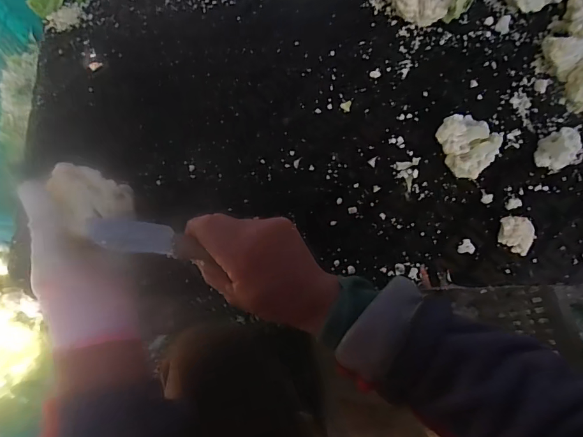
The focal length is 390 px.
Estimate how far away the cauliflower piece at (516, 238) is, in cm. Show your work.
Edges: (520, 216), (521, 256)
Real span ≈ 4.9 cm
Span in pixels = √((521 − 520)² + (256 − 216)²) = 40 px
Depth = focal length × real span ÷ span in pixels = 390 × 4.9 ÷ 40 = 47.8 cm
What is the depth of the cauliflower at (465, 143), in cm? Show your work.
Edges: (440, 125), (491, 164)
Real span ≈ 8.1 cm
Span in pixels = √((491 − 440)² + (164 − 125)²) = 64 px
Depth = focal length × real span ÷ span in pixels = 390 × 8.1 ÷ 64 = 49.4 cm
